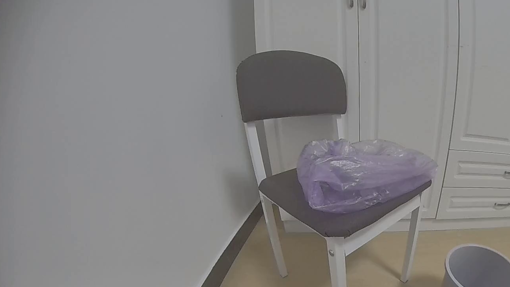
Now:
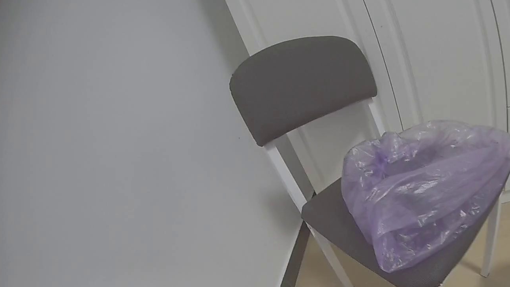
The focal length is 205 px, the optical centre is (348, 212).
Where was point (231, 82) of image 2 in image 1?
[238, 68]
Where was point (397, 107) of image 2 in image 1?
[359, 128]
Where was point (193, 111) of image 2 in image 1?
[193, 79]
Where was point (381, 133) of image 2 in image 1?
[339, 138]
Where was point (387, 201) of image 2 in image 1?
[323, 166]
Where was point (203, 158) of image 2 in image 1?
[188, 121]
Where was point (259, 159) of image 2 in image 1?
[234, 137]
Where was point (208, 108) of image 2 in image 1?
[206, 81]
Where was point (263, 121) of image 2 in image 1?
[252, 105]
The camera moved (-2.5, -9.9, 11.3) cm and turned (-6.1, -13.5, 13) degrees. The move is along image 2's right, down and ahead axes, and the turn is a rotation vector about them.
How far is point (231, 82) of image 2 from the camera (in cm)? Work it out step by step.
Match in image 1: (238, 68)
Lens distortion: too large to triangulate
Depth by eye ≈ 35.1 cm
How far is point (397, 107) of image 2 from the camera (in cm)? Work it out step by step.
Match in image 1: (359, 128)
Lens distortion: too large to triangulate
Depth by eye ≈ 62.0 cm
